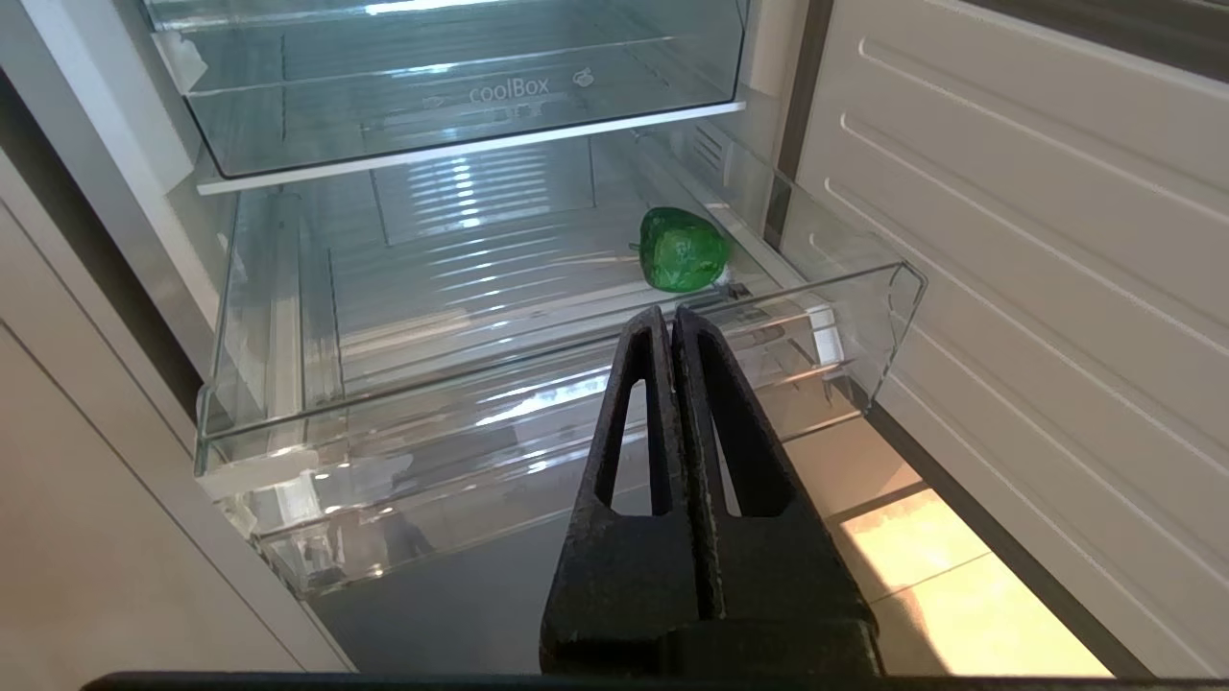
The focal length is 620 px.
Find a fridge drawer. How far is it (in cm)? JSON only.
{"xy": [322, 83], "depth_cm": 44.2}
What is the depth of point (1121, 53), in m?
0.299
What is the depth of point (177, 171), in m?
0.423
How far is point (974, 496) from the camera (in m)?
0.452
